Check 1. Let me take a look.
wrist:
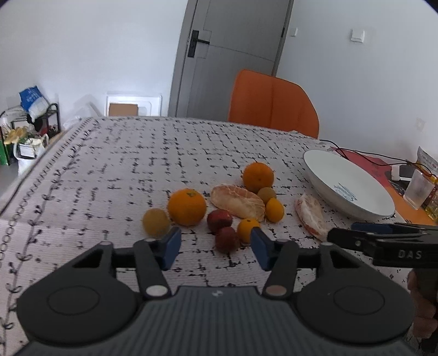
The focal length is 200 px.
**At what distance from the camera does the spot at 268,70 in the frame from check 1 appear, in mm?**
1610

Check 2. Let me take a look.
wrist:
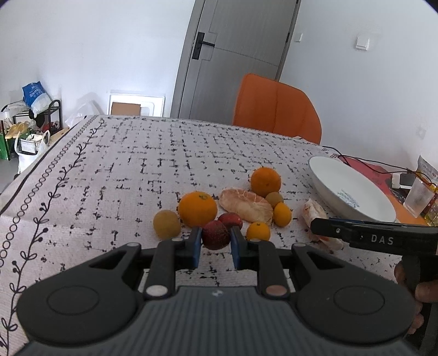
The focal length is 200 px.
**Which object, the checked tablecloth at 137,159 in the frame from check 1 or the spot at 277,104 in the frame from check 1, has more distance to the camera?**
spot at 277,104 in the frame from check 1

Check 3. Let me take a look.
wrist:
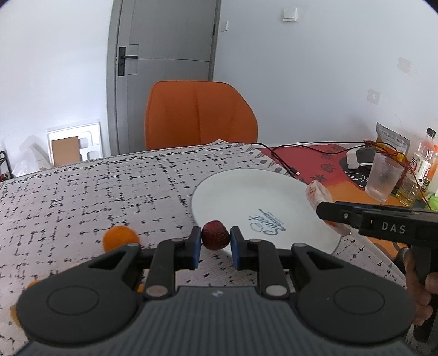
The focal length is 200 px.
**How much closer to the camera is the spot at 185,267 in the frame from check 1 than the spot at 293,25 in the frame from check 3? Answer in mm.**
627

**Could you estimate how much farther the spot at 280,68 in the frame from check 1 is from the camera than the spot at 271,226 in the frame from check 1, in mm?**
1321

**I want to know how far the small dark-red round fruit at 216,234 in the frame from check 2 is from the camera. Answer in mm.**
137

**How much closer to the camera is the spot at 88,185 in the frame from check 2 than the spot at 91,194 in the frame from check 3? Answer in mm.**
87

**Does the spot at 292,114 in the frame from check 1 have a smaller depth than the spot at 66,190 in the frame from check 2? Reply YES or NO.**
NO

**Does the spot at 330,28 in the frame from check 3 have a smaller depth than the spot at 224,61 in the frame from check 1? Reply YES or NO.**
YES

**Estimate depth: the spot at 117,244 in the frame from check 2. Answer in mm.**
162

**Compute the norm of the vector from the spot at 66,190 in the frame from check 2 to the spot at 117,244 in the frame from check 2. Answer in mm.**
104

